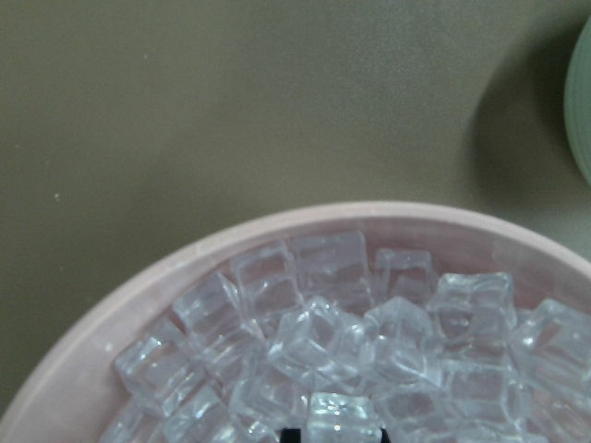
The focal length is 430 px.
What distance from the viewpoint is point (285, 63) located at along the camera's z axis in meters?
0.19

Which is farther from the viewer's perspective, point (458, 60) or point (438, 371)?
point (458, 60)

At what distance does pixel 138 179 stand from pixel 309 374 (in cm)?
11.2

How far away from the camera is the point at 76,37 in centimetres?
18.4

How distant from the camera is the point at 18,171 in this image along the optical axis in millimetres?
187

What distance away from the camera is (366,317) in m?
0.16

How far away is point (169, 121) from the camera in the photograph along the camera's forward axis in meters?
0.19

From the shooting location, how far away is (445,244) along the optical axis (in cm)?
18.6

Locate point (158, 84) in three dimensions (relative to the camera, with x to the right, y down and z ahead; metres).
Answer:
(-0.061, -0.060, 0.188)

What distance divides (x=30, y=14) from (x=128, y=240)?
105mm

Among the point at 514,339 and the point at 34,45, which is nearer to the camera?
the point at 514,339

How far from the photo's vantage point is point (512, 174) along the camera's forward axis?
20.4 centimetres

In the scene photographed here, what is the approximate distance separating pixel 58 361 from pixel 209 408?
0.06m

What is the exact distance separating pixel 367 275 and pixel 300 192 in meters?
0.05

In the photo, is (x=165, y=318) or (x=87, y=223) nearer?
(x=165, y=318)

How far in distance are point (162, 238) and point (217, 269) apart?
4.5 cm

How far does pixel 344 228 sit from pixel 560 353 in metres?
0.09

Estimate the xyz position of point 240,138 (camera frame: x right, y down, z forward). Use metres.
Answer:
(-0.025, -0.037, 0.193)

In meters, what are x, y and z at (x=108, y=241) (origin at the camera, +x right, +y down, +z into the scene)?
(-0.085, 0.010, 0.193)

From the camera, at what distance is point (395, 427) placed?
150 millimetres

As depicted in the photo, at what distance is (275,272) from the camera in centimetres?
16.6
